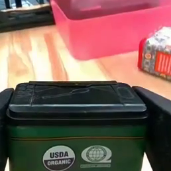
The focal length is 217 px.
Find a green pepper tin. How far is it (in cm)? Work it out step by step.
Position in the image: (76, 138)
Edges: (8, 132), (144, 132)
Apparent size = 144 - 8 = 136 px
True size ≈ 5.2 cm
Depth = focal length · true size / apparent size = 217 · 5.2 / 136 = 8.3 cm
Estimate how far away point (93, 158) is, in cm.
8.5
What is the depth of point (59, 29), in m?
0.409
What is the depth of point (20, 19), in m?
0.473
